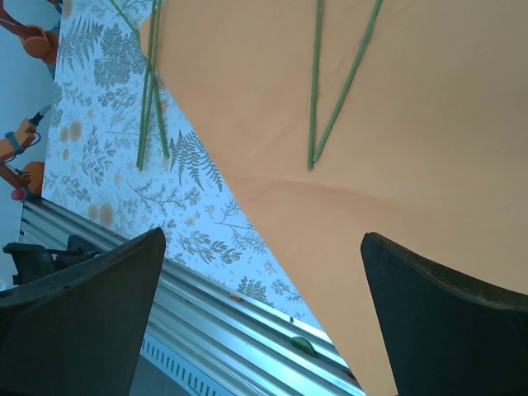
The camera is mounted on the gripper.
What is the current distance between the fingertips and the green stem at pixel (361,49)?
The straight-line distance between the gripper tips and the green stem at pixel (361,49) is 25.0 cm.
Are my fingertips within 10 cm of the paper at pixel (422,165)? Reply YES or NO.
NO
